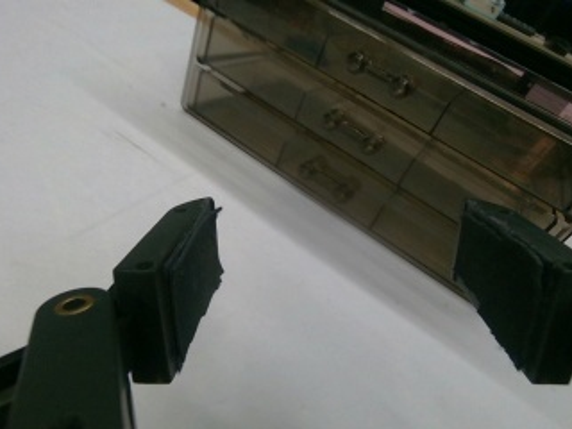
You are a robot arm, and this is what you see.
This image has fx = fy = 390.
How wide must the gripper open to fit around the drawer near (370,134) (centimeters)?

about 2.7 centimeters

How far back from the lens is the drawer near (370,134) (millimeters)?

about 207 millimeters

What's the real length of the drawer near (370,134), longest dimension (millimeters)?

about 67 millimeters

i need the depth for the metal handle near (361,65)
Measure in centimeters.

about 19.6 centimeters

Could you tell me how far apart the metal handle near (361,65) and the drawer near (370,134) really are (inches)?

about 1.4 inches

